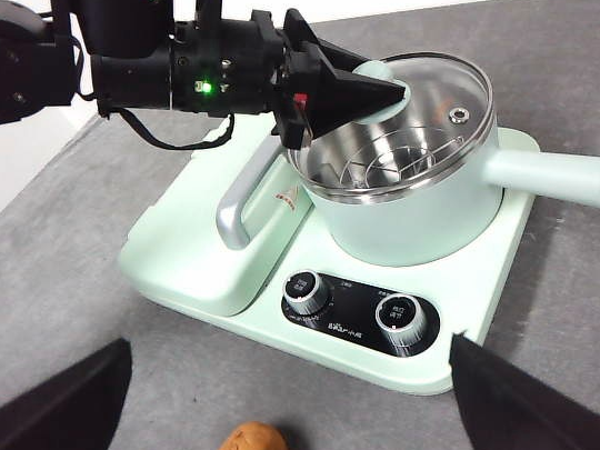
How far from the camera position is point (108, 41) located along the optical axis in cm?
29.1

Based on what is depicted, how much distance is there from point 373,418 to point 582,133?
1.111 feet

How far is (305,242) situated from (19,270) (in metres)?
0.48

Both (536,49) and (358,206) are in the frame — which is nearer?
(358,206)

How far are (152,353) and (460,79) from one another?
1.283 ft

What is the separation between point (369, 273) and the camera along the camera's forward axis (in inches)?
16.23

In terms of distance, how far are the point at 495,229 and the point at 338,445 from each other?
20.7 centimetres

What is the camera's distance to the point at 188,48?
30.5 cm

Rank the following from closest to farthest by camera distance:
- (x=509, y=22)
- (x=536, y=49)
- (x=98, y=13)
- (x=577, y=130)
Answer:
1. (x=98, y=13)
2. (x=577, y=130)
3. (x=536, y=49)
4. (x=509, y=22)

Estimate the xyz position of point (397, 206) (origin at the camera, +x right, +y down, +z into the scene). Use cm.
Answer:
(6.8, -1.3, 35.4)

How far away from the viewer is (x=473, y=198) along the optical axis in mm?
367

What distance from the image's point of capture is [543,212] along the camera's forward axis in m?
0.45

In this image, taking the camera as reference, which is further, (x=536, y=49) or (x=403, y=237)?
(x=536, y=49)

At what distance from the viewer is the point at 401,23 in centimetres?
76.1

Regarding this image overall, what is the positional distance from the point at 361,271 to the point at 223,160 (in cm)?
21.3

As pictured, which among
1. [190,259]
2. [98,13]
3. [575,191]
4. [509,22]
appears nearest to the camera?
[98,13]

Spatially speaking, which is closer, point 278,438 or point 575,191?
point 575,191

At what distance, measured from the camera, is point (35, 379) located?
55.9cm

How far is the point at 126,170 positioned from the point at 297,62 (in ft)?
1.78

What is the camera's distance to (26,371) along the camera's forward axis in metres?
0.57

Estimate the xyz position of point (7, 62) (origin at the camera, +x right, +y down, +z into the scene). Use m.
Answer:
(-0.165, -0.092, 0.282)

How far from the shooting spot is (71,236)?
2.373 feet

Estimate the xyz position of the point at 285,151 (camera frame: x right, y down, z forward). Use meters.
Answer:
(-0.014, -0.069, 0.472)
